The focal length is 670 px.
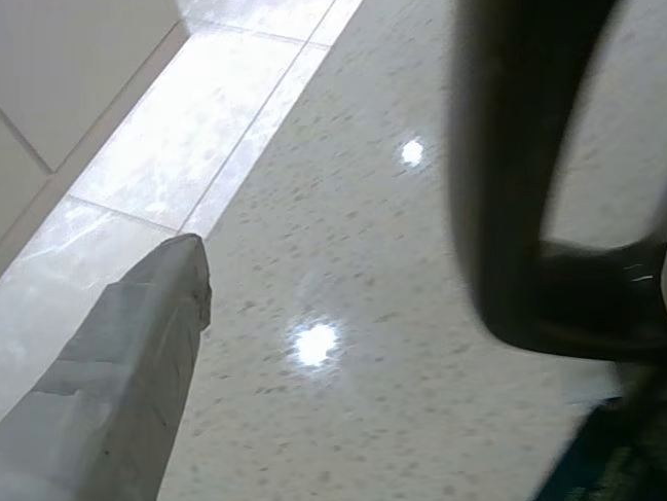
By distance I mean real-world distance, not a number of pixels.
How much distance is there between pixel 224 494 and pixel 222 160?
1.311 meters

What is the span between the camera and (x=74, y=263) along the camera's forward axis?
1.412 meters

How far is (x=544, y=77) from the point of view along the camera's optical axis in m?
0.080

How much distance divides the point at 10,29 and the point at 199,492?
1295 millimetres

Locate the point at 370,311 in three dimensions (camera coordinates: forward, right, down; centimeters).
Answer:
(27.3, 1.6, 2.5)

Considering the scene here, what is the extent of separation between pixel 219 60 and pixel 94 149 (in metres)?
0.383

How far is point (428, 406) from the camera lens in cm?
24.6

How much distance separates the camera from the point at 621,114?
0.306m

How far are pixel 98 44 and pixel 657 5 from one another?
4.534 ft

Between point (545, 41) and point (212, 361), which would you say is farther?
point (212, 361)

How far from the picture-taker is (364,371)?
0.258 meters

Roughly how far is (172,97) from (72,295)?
1.839 ft

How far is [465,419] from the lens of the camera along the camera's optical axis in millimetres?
241

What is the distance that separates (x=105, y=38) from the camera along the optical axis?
151.7cm

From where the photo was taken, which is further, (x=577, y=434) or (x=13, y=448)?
(x=577, y=434)

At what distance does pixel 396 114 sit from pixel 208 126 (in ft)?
4.288

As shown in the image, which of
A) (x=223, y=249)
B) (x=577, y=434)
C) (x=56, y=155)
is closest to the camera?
(x=577, y=434)

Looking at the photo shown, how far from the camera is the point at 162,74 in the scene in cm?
171.0

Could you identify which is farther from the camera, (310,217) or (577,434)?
(310,217)

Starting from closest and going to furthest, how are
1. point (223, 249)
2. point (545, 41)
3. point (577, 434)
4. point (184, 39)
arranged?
1. point (545, 41)
2. point (577, 434)
3. point (223, 249)
4. point (184, 39)

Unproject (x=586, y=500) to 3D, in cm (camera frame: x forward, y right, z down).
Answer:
(21.7, 8.6, 8.5)

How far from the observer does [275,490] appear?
0.240 metres

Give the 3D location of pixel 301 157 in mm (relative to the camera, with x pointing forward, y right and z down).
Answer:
(327, -15, -44)
